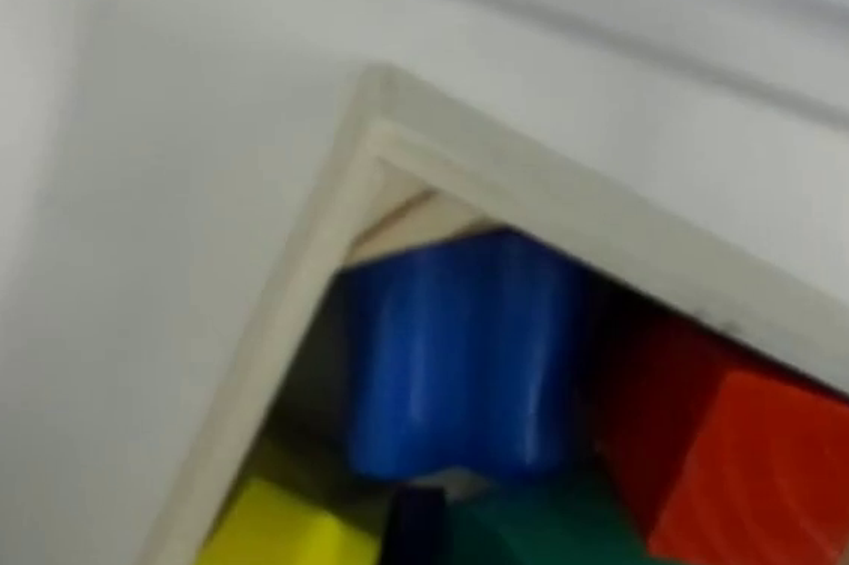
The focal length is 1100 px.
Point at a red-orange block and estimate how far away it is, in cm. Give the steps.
Position in the image: (749, 460)
Endpoints: (679, 560), (773, 365)
Size in the image = √((773 − 679)² + (560 − 365)²) = 216 px
Real size ≈ 2.7 cm
Depth = focal length × real size ÷ size in the image = 1100 × 2.7 ÷ 216 = 13.8 cm
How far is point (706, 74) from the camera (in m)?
0.188
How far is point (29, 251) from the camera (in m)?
0.183
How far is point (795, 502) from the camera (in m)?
0.138
